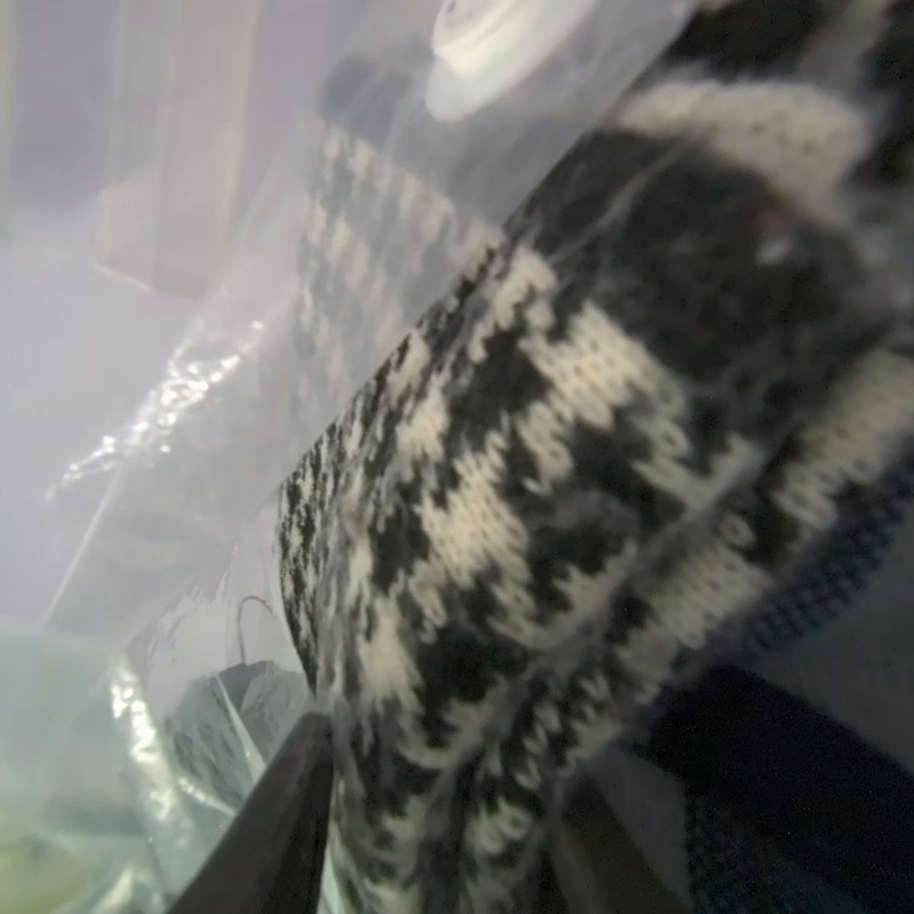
<question>Need to know: does aligning with the scarf at 526,474 require a leftward move of the jaws? Answer yes or no.</question>
<answer>No.</answer>
<question>Distance of the scarf at 526,474 from the lens in cm?</question>
<answer>6.2</answer>
